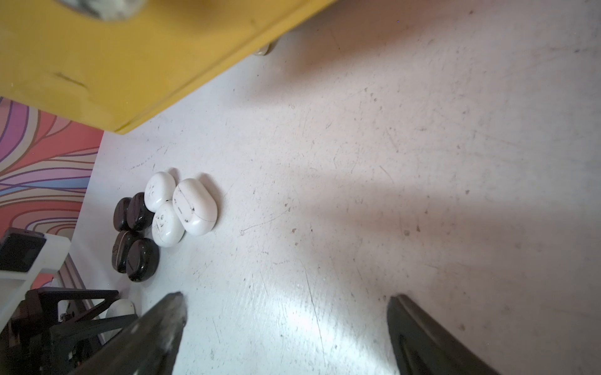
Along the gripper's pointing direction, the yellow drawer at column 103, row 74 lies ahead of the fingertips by 26 mm.
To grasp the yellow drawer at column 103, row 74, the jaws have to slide left.
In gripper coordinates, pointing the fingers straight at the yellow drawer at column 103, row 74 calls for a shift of 72 mm left and 88 mm up.
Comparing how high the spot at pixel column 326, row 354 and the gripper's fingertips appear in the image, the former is lower.
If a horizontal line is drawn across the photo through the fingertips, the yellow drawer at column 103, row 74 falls above it.
